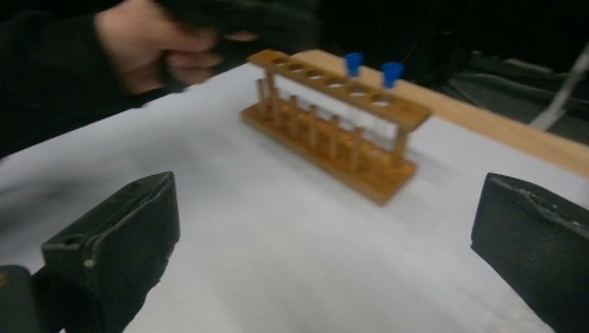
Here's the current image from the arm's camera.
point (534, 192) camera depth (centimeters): 7.1
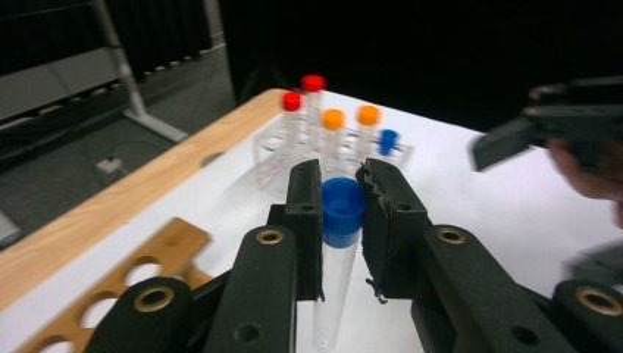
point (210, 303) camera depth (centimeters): 6.9
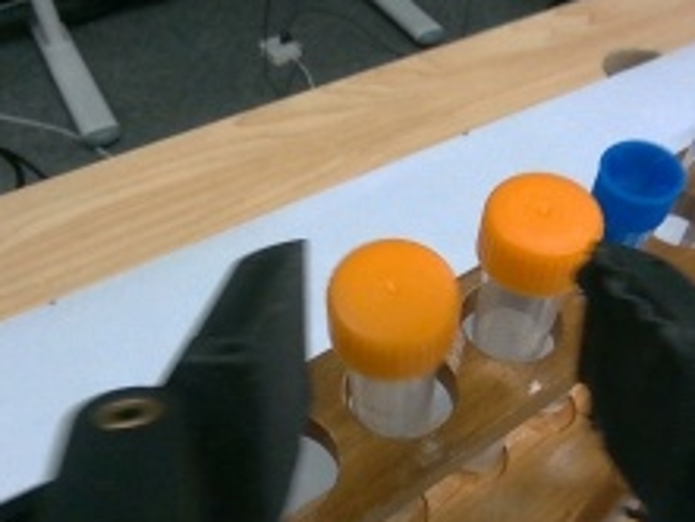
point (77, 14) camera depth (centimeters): 162.0
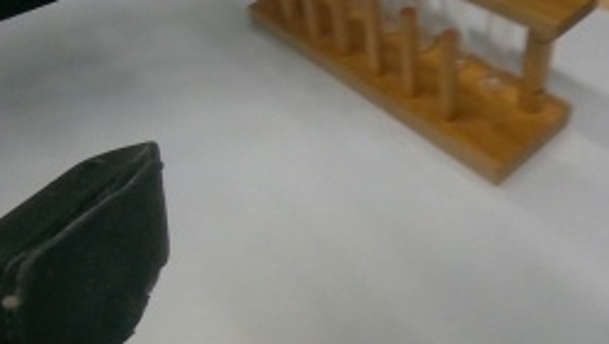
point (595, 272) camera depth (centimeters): 23.0
